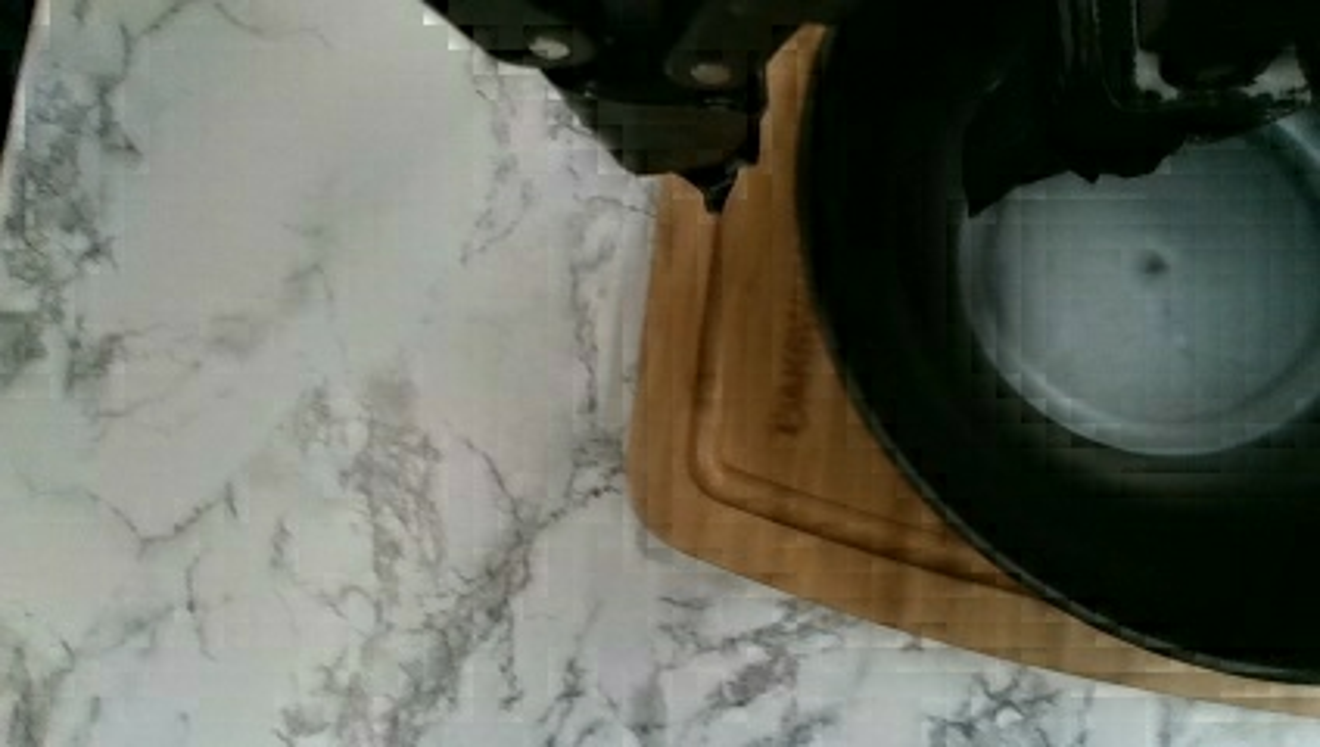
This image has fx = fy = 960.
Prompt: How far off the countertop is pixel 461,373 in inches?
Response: Measured up from the countertop, pixel 461,373 is at 0 in.

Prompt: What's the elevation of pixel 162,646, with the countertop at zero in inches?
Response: Relative to the countertop, the height of pixel 162,646 is 0 in.

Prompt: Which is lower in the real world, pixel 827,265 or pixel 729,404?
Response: The one that's lower is pixel 729,404.

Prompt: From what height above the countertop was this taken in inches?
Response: The camera is 10 in above the countertop.

